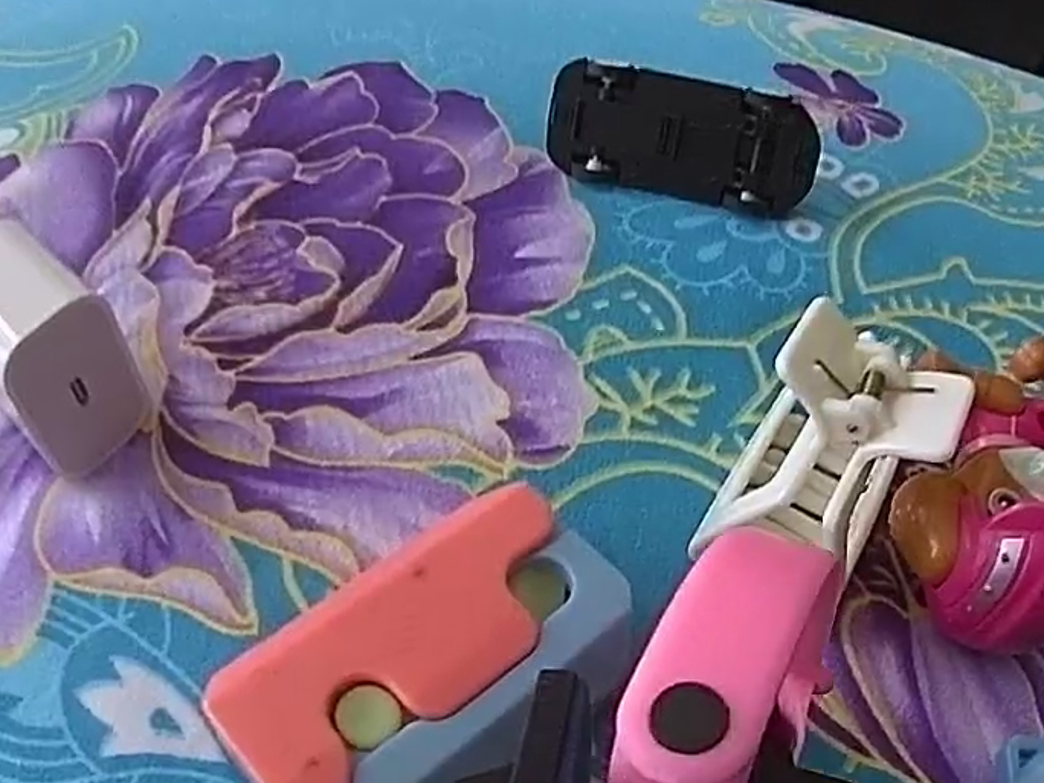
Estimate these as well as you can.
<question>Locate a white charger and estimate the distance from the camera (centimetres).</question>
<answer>[40, 347], 15.0 cm</answer>
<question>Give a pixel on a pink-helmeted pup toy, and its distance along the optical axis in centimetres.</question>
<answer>[1009, 553], 16.1 cm</answer>
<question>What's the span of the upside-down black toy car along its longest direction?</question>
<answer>~7.6 cm</answer>
